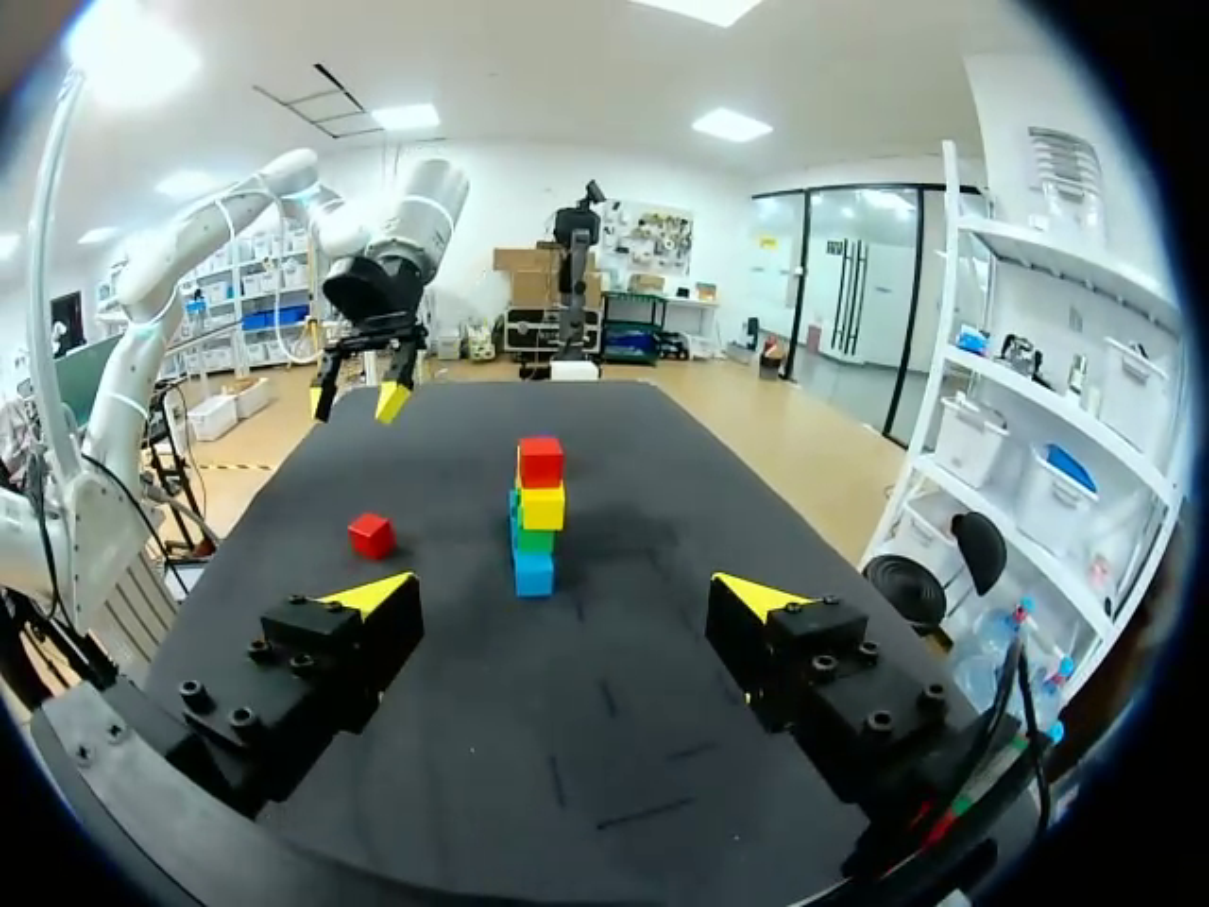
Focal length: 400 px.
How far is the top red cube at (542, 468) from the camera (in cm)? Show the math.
True span ≈ 3.6 cm
Edge pixels: (542, 439), (542, 486)
Span in pixels = 486 − 439 = 47 px
Distance = focal length × true span / span in pixels = 400 × 3.6 / 47 = 30.6 cm
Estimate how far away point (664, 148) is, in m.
3.702
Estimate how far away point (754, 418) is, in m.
2.914
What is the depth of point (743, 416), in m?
2.962
